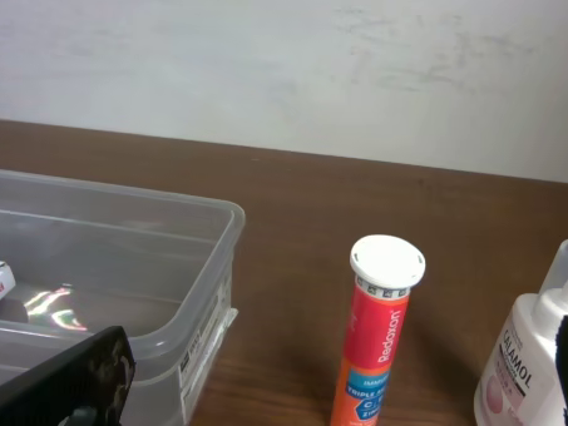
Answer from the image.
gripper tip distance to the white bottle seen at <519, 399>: 17.7 centimeters.
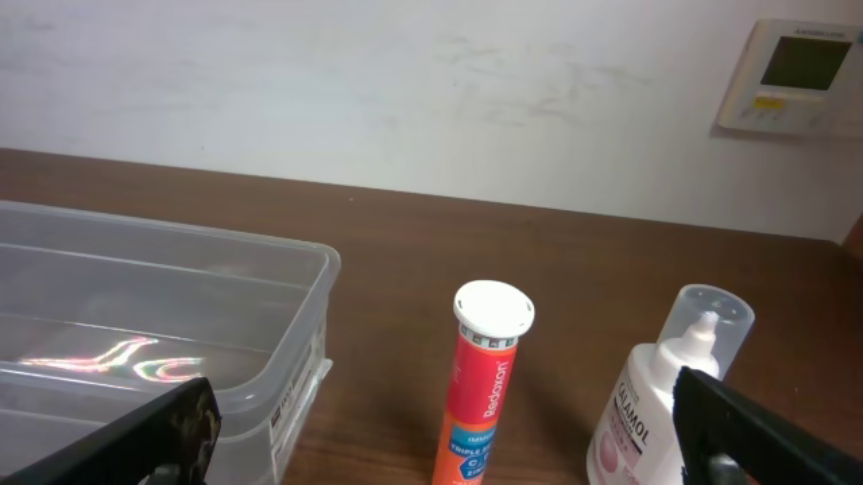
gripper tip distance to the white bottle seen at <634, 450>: 17.7 centimeters.
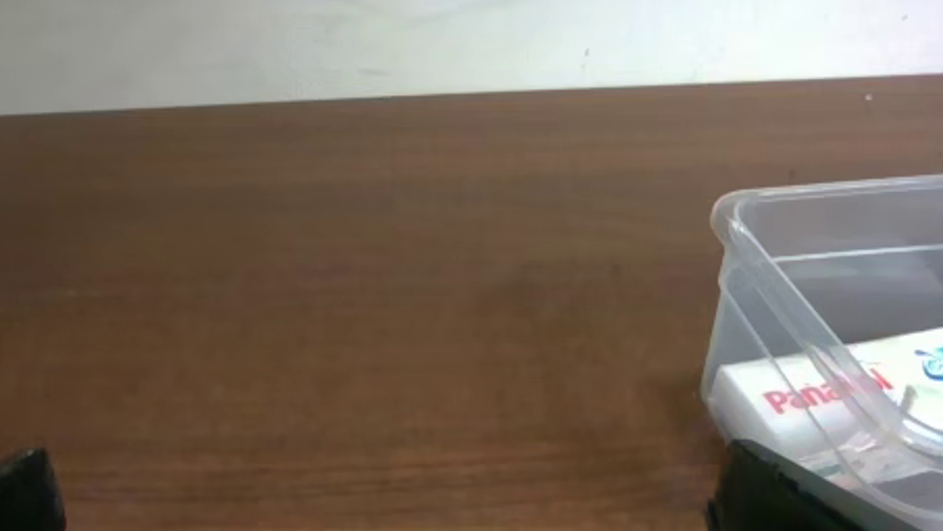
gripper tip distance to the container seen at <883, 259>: 29.2 centimeters.
